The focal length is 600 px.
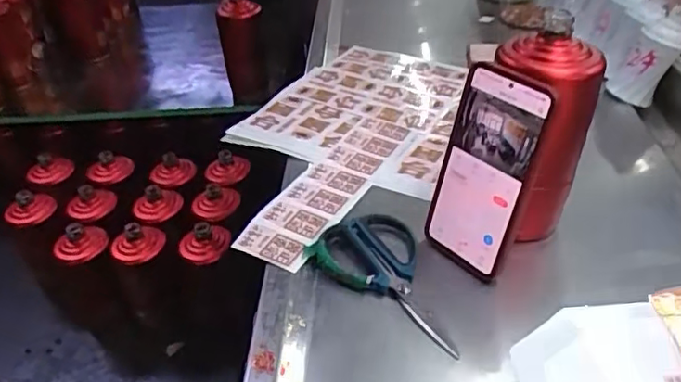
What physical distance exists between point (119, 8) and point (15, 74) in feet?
1.080

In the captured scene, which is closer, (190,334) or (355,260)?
(355,260)

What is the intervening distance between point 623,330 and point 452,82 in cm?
46.1

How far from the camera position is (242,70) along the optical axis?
45.14 inches

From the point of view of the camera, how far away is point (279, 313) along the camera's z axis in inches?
19.03

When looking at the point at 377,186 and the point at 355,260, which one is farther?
the point at 377,186

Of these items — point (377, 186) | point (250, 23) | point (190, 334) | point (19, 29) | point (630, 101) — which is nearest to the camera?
point (377, 186)

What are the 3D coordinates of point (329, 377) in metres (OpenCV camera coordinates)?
(-0.008, 0.136, 0.439)

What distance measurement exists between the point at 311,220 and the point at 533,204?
0.201 metres

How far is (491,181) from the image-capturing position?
0.486 m

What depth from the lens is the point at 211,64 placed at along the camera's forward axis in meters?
1.307

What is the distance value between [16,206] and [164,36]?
664 mm

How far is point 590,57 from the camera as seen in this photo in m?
0.471

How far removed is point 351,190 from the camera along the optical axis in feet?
1.997

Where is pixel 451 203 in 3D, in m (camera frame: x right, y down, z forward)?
(0.096, 0.011, 0.521)

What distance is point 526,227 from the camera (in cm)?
53.0

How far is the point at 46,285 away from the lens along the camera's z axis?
106.6 cm

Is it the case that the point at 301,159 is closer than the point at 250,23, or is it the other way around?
the point at 301,159

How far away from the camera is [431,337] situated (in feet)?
1.503

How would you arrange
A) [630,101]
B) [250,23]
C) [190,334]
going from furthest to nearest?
[250,23], [190,334], [630,101]

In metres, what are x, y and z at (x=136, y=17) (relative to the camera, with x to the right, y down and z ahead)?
(-0.541, -0.462, 1.598)

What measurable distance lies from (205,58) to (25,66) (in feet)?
1.245

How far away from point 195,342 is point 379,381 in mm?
578
